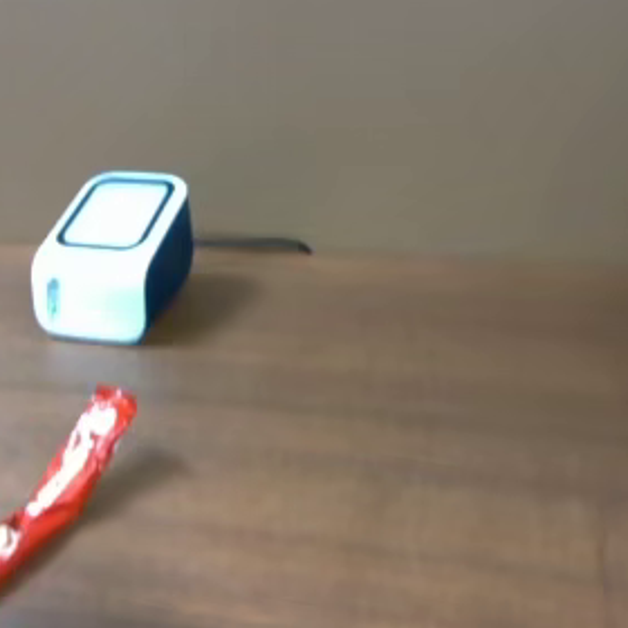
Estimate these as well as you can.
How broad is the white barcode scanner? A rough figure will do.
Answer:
113 millimetres
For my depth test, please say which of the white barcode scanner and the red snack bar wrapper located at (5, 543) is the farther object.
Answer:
the white barcode scanner
